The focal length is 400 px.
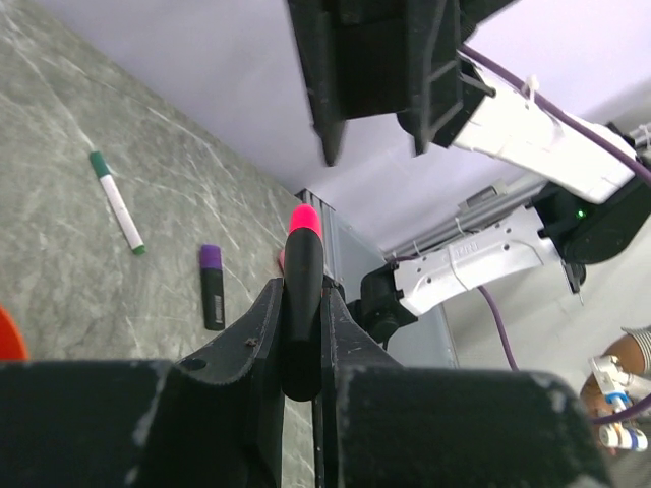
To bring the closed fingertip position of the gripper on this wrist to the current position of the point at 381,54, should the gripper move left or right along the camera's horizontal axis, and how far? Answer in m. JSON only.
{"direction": "right", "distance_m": 0.038}

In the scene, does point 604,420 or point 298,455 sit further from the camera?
point 604,420

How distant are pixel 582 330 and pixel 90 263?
1.583 m

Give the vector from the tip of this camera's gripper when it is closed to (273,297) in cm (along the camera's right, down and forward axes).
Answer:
(-1.0, -0.2, -2.6)

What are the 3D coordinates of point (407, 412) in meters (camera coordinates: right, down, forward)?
(0.007, 0.013, 0.031)

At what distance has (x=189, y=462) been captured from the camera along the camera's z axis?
3.3 cm

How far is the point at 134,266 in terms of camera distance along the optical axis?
412mm

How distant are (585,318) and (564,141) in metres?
1.284

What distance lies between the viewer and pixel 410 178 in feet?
2.603

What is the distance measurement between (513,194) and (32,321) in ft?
2.626

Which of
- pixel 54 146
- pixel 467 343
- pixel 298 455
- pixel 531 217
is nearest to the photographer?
pixel 298 455

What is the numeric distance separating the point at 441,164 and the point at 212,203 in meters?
0.454

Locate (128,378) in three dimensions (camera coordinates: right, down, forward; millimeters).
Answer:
(-16, 11, 33)

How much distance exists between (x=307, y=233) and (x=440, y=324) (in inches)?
37.13

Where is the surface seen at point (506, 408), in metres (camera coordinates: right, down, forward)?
(0.014, 0.013, 0.031)

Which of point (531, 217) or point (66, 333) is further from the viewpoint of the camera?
point (531, 217)

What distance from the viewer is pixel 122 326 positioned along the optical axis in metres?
0.374

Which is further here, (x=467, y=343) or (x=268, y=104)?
(x=467, y=343)

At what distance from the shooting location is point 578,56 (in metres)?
0.609

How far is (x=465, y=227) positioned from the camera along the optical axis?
2.783 ft

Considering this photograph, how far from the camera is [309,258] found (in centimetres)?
14.8

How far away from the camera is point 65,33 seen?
0.484 meters

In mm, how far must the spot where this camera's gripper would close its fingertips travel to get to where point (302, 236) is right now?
26

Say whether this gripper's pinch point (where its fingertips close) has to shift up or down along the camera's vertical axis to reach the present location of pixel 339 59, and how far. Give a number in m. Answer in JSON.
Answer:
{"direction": "up", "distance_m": 0.124}

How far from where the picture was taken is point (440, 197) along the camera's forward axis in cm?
84.7

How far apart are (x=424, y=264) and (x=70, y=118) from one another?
0.452m

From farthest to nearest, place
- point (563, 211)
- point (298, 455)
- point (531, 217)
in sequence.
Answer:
point (531, 217) > point (563, 211) > point (298, 455)
